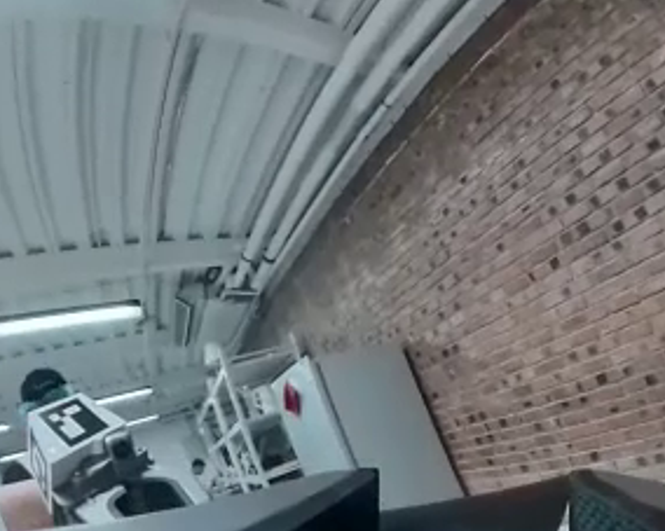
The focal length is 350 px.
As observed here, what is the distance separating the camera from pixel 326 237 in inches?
100.97

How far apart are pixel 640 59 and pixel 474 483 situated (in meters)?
2.030

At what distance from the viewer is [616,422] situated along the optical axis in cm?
88.2

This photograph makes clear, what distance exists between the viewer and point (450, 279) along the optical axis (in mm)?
1573

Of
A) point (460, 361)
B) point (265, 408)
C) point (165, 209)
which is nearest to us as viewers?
point (460, 361)

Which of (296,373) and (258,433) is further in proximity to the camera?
(258,433)

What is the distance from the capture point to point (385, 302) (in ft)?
6.644

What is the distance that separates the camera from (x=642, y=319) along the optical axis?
817 mm

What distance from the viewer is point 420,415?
5.462 feet

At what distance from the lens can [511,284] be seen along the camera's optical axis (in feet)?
4.198

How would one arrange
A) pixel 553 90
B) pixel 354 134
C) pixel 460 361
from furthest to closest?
pixel 354 134 → pixel 460 361 → pixel 553 90

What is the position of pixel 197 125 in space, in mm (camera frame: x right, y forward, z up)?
(-792, 2059, 785)

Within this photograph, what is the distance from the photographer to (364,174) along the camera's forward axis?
2.138m

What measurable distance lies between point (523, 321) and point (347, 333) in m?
1.369

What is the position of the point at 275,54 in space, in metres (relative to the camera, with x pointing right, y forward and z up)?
(-0.346, 1.769, 1.060)

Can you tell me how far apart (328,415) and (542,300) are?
101.9cm

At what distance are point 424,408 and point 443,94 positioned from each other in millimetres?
1595

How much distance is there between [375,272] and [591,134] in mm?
1384

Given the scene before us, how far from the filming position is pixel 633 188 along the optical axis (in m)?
0.840

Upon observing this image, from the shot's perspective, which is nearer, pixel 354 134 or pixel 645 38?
pixel 645 38

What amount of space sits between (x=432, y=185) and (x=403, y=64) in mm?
597

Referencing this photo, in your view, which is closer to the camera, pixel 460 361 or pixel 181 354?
pixel 460 361

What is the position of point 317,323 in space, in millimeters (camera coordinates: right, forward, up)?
(-127, 2797, -449)
